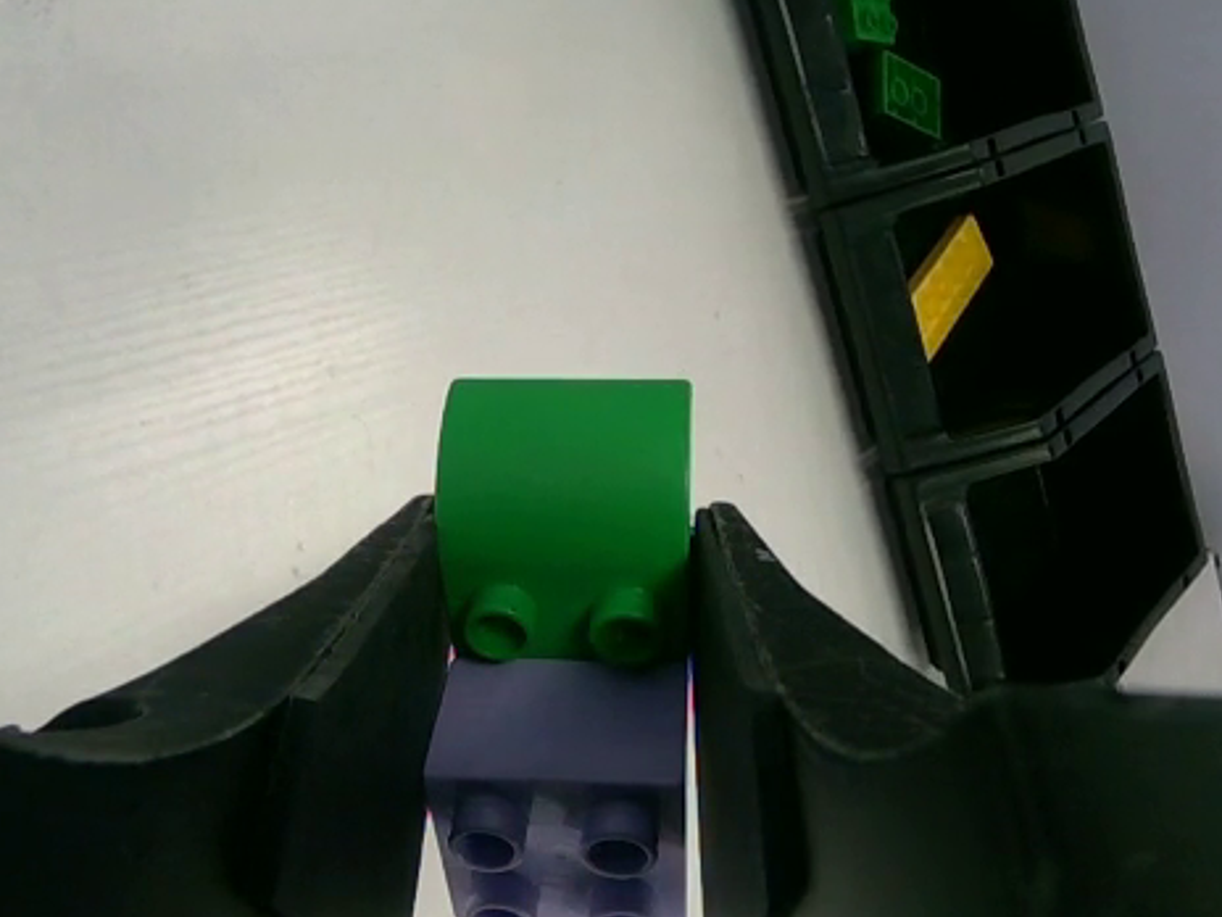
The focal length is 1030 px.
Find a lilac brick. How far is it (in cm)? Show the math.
Pixel: (554, 770)
Edges: (430, 805), (683, 805)
Size in pixels = 683 - 430 = 253 px
Physical size ~ 3.0 cm
Distance from the camera = focal length * physical size / size in pixels = 1030 * 3.0 / 253 = 12.2 cm
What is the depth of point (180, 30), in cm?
28.8
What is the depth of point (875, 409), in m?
0.45
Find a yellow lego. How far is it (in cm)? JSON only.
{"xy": [946, 283], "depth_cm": 51.3}
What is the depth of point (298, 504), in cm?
29.8
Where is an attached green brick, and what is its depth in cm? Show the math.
Pixel: (562, 475)
Edges: (559, 658), (566, 384)
Size in pixels = sqrt((566 - 559)**2 + (658 - 384)**2) = 274 px
Physical size ~ 3.4 cm
Distance from the camera = focal length * physical size / size in pixels = 1030 * 3.4 / 274 = 12.8 cm
